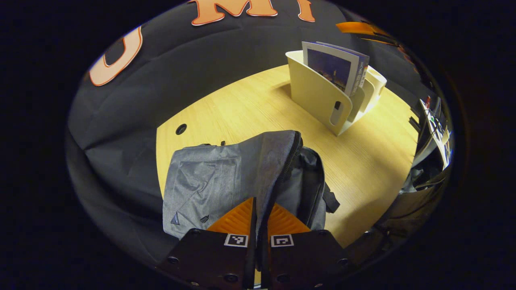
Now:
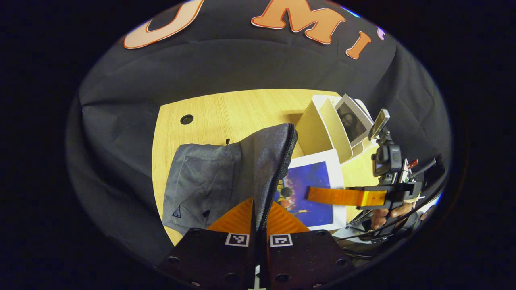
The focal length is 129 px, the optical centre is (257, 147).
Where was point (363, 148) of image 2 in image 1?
[375, 89]
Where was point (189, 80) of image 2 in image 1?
[170, 93]
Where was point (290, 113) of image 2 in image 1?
[281, 85]
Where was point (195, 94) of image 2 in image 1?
[182, 104]
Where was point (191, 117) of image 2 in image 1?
[184, 125]
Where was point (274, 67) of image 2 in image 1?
[243, 52]
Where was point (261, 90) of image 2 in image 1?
[244, 79]
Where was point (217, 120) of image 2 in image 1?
[208, 118]
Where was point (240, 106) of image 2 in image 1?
[229, 99]
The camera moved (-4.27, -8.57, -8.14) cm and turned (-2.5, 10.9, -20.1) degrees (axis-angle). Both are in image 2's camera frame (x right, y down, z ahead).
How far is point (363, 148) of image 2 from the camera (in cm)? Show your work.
In image 1: (375, 89)
Lens distortion: too large to triangulate
Depth by eye: about 36.3 cm
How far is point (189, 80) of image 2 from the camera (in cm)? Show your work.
In image 1: (170, 93)
Lens distortion: too large to triangulate
Depth by eye: about 41.0 cm
